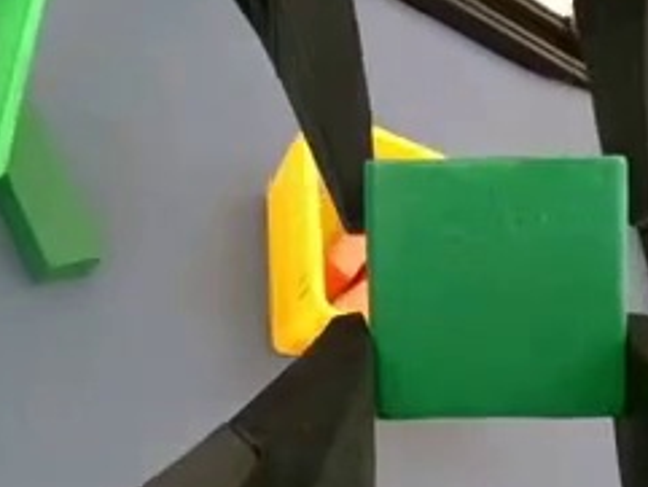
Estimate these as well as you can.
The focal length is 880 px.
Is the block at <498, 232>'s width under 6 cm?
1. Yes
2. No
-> 1
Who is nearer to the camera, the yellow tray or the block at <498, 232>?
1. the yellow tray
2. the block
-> 2
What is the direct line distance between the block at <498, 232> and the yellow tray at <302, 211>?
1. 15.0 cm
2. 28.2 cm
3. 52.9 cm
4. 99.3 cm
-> 2
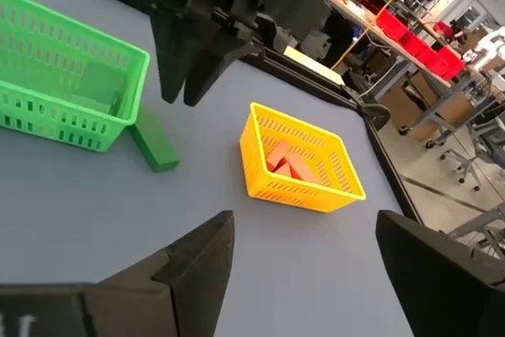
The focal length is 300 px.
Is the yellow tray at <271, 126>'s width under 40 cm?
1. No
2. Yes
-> 2
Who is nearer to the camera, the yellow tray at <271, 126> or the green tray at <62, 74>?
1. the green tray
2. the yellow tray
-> 1
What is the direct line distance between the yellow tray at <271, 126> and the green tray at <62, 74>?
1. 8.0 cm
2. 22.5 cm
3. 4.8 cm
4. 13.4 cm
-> 2
